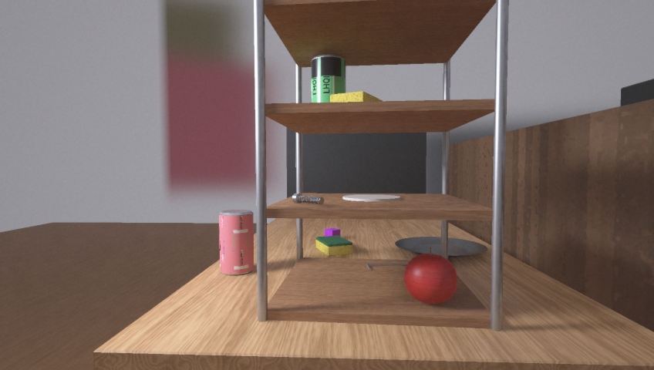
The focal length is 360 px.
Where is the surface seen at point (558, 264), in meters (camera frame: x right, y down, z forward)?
(0.563, 0.194, 0.878)

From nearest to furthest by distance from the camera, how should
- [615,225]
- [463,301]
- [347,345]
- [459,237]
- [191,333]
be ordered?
[347,345], [191,333], [463,301], [615,225], [459,237]

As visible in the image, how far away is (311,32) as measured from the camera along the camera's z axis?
57.1 centimetres

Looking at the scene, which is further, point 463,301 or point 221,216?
point 221,216

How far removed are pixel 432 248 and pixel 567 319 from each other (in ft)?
1.380

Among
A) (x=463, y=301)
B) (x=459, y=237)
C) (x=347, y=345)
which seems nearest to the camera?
(x=347, y=345)

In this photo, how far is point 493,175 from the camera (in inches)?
17.92

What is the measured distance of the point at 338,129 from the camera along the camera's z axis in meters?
0.681

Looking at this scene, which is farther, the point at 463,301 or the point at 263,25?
the point at 463,301

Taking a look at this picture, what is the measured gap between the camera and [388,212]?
1.547ft

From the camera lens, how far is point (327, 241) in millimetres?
876

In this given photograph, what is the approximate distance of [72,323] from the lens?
193.7cm

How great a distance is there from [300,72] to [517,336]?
1.986 feet

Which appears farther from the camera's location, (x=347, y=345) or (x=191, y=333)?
(x=191, y=333)

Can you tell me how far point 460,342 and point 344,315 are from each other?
14.7cm

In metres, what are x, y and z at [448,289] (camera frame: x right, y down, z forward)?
(0.165, 0.142, 0.491)

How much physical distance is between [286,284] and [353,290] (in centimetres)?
11.3

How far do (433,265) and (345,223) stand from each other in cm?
86.2

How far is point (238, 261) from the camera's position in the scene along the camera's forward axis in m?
0.693

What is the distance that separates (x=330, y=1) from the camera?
1.528 feet

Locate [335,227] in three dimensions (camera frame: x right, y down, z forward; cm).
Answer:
(2.8, 14.7, 126.8)

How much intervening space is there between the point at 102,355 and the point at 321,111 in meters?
0.389

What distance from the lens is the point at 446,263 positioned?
50.5 cm
